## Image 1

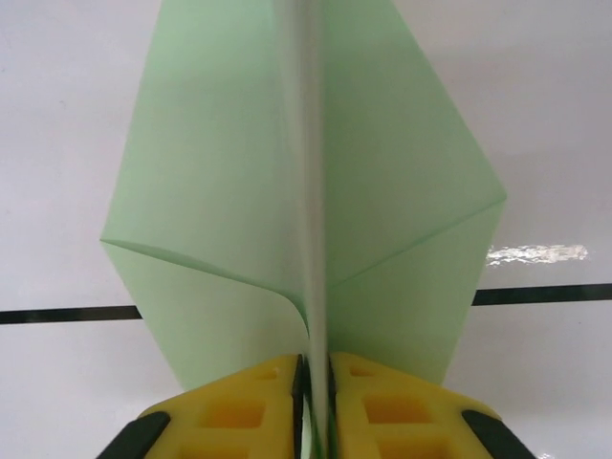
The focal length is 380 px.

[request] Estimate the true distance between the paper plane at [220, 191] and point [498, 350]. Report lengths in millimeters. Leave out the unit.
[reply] 80
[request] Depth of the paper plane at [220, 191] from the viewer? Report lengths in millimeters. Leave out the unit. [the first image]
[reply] 96
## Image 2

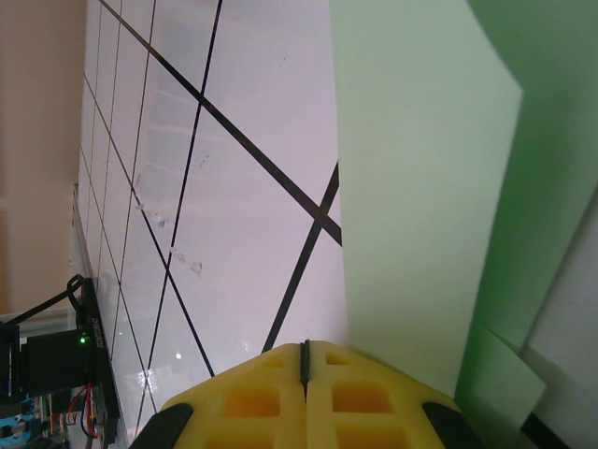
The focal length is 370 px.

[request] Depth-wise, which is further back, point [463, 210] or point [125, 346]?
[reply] point [125, 346]
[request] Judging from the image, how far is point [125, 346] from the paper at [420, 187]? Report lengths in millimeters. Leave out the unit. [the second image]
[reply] 321
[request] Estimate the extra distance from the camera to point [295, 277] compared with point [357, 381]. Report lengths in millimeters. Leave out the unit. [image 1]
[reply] 20
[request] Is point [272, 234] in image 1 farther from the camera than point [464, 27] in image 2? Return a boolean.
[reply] True
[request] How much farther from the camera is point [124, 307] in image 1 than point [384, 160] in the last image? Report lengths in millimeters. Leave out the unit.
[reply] 28
